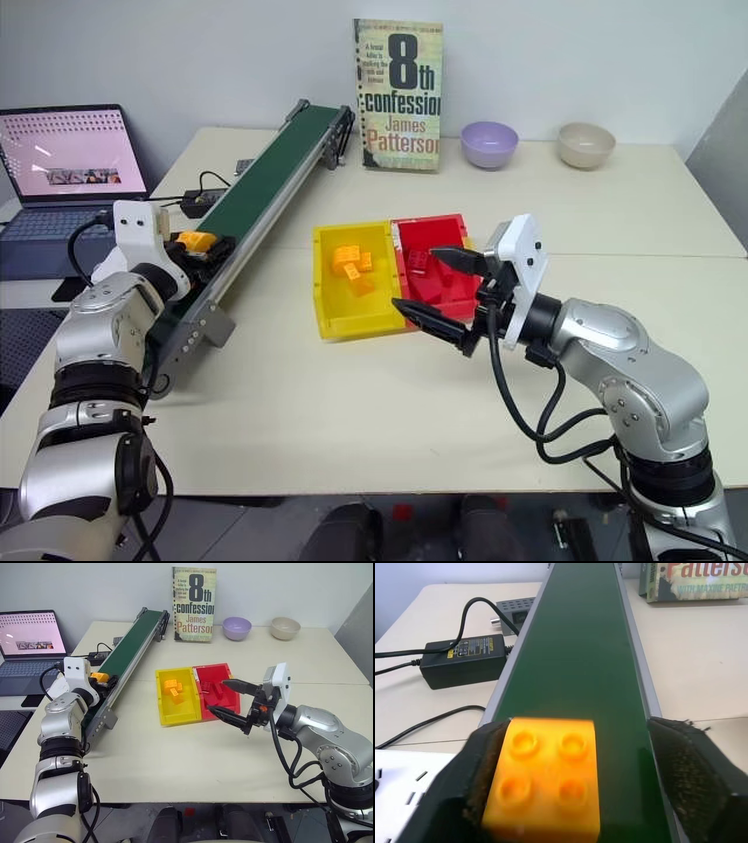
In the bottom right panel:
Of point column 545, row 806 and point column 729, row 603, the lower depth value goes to point column 545, row 806.
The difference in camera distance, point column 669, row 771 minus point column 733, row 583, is -28 cm.
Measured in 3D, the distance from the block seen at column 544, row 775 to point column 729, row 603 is 48 cm.
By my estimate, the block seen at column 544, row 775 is 7 cm from the camera.
